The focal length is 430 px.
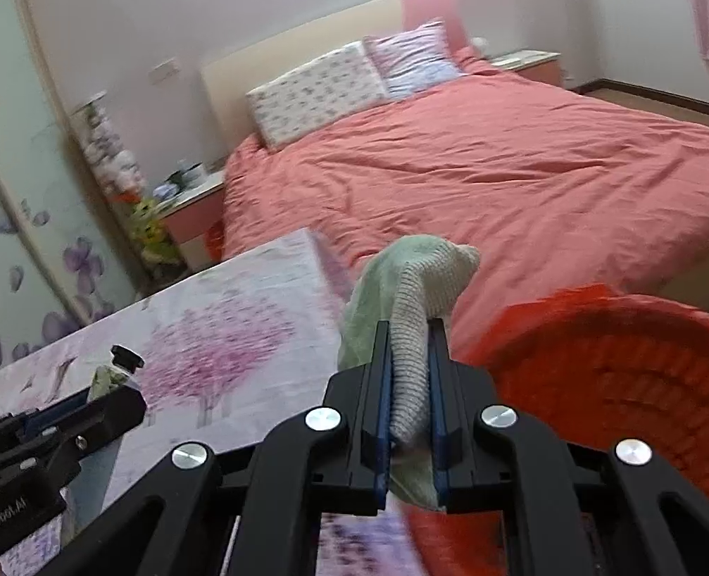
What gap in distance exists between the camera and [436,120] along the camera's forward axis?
161.8 centimetres

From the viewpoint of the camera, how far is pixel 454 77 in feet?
6.517

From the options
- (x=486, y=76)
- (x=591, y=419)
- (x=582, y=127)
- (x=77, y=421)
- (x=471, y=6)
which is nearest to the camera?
(x=77, y=421)

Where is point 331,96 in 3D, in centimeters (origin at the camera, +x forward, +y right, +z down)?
(199.4, -13.2, -93.1)

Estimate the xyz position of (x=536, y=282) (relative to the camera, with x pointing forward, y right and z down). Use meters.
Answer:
(0.701, 0.311, -0.005)

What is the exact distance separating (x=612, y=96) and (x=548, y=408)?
9.425 feet

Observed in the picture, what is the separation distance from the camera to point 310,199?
137.7 centimetres

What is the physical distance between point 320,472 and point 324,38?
236.7 cm

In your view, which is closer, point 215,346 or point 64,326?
point 215,346

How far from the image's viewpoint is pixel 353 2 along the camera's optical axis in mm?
2018

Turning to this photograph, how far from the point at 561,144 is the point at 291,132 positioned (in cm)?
132.8

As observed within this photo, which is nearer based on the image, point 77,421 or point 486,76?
point 77,421

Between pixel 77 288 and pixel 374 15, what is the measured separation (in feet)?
6.736

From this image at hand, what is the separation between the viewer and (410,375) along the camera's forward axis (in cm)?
9.5

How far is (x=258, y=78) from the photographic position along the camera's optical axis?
2.053 m

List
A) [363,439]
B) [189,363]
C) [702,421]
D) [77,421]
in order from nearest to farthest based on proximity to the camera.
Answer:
[363,439] → [77,421] → [702,421] → [189,363]

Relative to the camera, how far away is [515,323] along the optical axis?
0.321 m

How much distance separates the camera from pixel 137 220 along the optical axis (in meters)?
2.158

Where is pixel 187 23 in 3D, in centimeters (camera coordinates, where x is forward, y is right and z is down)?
(190.0, -95.3, -136.2)

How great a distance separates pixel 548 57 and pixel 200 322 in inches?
93.65

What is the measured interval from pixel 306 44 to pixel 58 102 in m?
1.491

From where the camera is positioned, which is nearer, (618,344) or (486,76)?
(618,344)

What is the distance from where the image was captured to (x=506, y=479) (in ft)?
0.217
